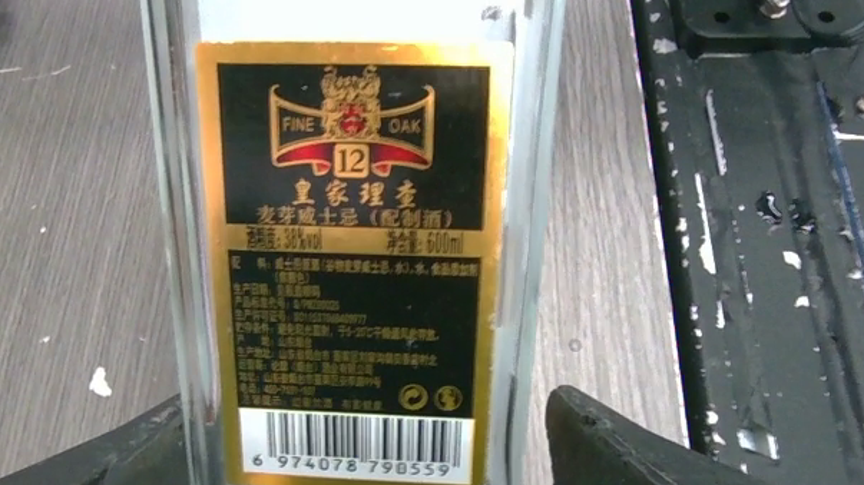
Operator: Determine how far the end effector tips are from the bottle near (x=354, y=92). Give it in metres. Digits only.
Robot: 0.08
